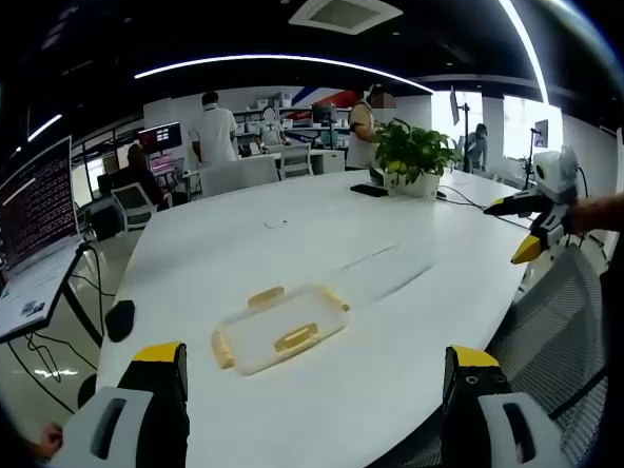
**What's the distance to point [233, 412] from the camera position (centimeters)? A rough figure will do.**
That's 18 cm.

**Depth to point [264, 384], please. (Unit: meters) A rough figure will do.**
Its depth is about 0.21 m.

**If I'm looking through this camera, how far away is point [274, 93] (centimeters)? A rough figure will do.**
Around 536 cm.

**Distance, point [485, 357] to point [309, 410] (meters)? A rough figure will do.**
~0.19 m

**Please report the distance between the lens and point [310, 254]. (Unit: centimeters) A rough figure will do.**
48 cm or so.

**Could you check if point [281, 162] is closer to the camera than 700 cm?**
yes

